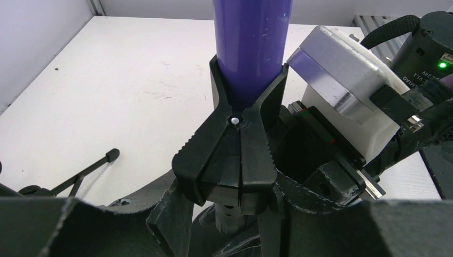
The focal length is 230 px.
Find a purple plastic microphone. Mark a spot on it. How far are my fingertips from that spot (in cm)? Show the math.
Where the fingertips would meet: at (227, 159), depth ≈ 14.9 cm
Purple plastic microphone: at (250, 21), depth ≈ 10.0 cm
Ahead = object depth - fingertip depth = 10.0 - 14.9 = -4.9 cm
Right of the fingertips ≈ 1.1 cm
Down from the fingertips ≈ -6.6 cm
Total distance = √(ahead² + right² + down²) = √((-4.9)² + 1.1² + (-6.6)²) = 8.3 cm
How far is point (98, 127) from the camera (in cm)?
38.1
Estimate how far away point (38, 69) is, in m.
0.48
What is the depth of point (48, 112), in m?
0.40
